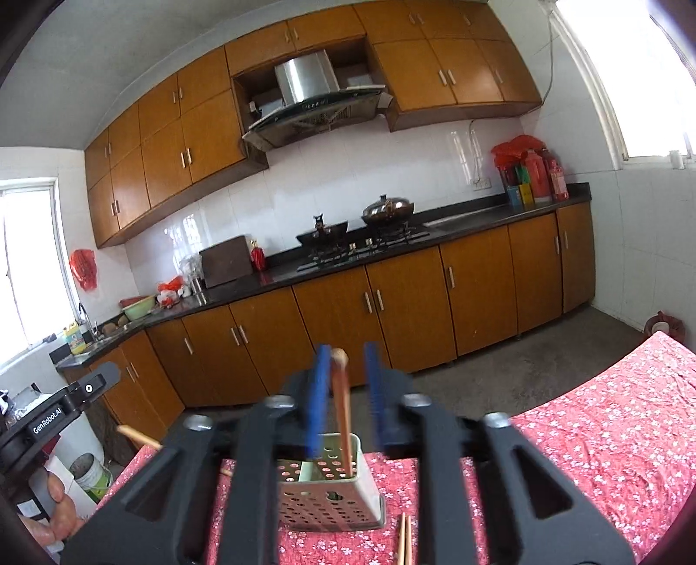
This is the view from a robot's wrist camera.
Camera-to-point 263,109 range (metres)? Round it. The distance from the camera to point 263,109 comes out to 1.7 meters.
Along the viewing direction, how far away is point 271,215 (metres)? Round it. The camera sees point 271,215 at a depth of 1.9 meters.
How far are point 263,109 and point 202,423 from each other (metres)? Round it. From point 263,109 to point 202,423 it is 2.2 meters.
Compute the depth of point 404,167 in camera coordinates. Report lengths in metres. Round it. The range from the camera to point 404,167 is 1.8 meters.
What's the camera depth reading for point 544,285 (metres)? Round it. Point 544,285 appears at a camera distance of 1.3 meters.
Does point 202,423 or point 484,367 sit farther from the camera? Of the pair point 202,423 and point 484,367, the one farther out is point 484,367.
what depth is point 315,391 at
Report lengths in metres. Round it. Point 315,391 appears at a camera distance of 0.1 meters.
